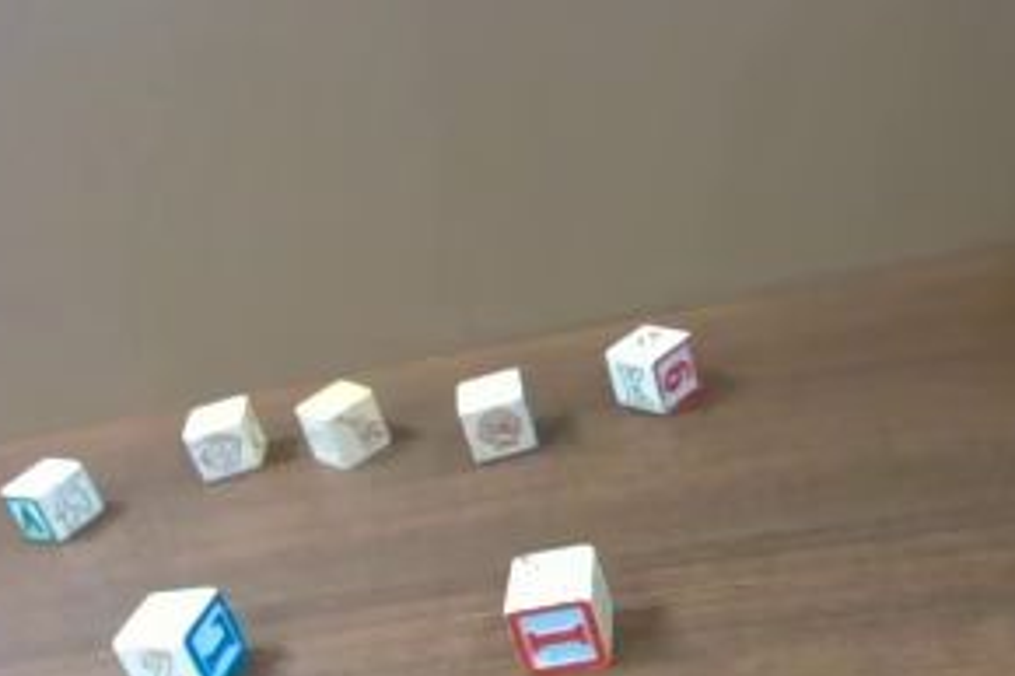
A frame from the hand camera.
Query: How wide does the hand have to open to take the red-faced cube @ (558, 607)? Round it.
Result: roughly 0.03 meters
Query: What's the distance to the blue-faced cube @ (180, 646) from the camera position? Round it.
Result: roughly 0.41 meters
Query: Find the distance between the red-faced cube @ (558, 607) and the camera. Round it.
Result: roughly 0.38 meters
